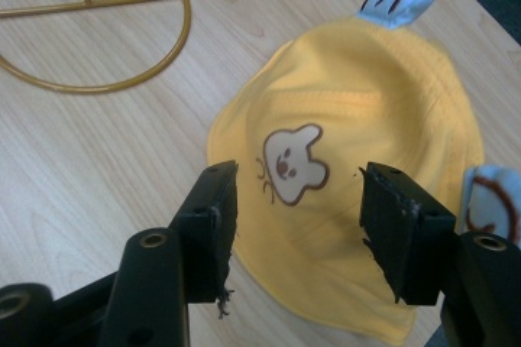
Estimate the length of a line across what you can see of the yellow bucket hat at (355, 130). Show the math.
Actual size ≈ 17.9 cm
Edge pixels: (278, 299), (403, 29)
Apparent size = √((403 - 278)² + (299 - 29)²) = 298 px
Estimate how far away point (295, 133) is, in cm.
17.2
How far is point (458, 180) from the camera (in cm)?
13.5
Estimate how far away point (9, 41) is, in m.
0.230
